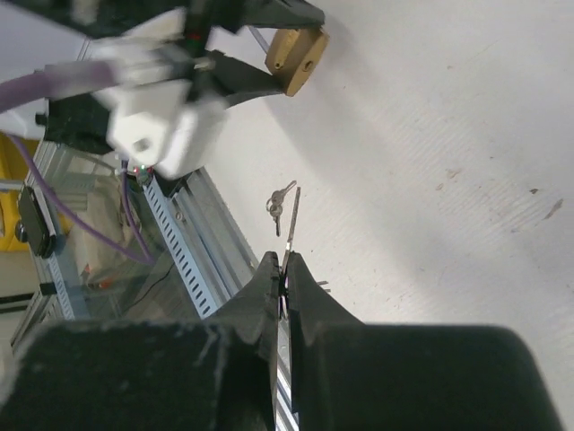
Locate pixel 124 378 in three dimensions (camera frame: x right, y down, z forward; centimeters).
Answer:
(-1.5, 1.4, 3.1)

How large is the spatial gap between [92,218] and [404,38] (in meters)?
0.940

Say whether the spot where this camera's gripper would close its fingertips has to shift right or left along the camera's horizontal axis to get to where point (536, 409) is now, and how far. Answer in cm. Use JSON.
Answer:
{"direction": "right", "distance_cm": 2.3}

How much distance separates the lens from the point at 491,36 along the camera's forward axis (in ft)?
0.813

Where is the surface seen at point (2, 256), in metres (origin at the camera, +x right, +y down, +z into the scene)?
(-1.884, 0.252, 2.273)

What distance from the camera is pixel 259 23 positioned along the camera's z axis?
0.218 metres

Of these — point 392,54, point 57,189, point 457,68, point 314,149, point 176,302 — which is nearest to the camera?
point 457,68

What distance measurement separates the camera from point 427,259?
0.273 metres

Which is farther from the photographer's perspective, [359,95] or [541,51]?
[359,95]

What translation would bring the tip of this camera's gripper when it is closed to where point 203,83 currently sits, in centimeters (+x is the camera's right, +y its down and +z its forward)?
(-3.7, -7.8, 0.8)

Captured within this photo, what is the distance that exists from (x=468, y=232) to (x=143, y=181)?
446 mm

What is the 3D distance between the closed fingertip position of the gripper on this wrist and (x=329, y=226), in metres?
0.182

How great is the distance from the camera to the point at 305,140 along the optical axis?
34.4cm

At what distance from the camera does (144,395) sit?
30mm

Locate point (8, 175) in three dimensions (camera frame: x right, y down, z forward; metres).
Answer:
(-1.789, -0.271, 2.207)

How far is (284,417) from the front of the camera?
104mm

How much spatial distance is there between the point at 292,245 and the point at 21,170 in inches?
104.35

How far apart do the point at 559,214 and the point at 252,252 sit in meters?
0.274

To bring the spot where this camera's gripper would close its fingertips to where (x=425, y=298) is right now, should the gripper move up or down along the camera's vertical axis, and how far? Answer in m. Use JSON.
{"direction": "down", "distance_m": 0.046}

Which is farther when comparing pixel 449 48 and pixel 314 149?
pixel 314 149

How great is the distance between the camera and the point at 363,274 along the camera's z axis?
12.04 inches

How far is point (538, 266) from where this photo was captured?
9.07 inches

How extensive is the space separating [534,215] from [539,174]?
27 millimetres

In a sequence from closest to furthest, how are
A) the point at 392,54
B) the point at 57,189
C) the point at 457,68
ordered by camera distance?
the point at 457,68 → the point at 392,54 → the point at 57,189

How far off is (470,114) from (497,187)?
0.057 m

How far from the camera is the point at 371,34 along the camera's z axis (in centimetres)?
30.3

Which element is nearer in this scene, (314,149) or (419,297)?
(419,297)
